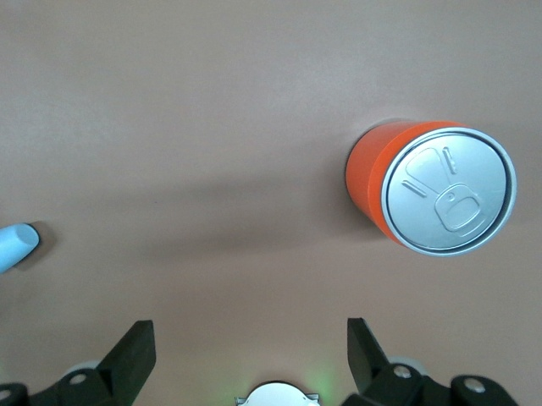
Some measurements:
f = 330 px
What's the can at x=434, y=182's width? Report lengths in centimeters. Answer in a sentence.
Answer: The can at x=434, y=182 is roughly 16.9 centimeters across.
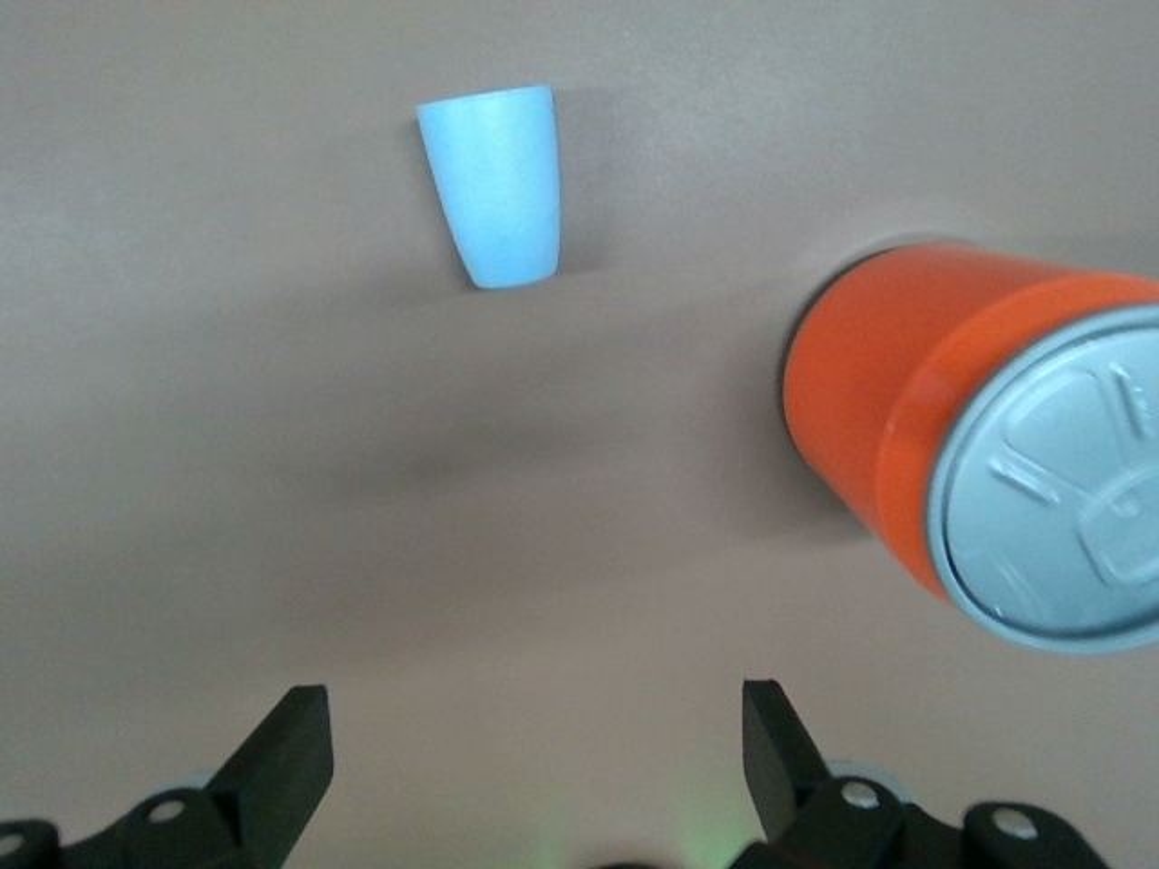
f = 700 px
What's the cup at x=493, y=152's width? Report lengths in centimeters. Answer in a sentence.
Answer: The cup at x=493, y=152 is roughly 6.7 centimeters across.
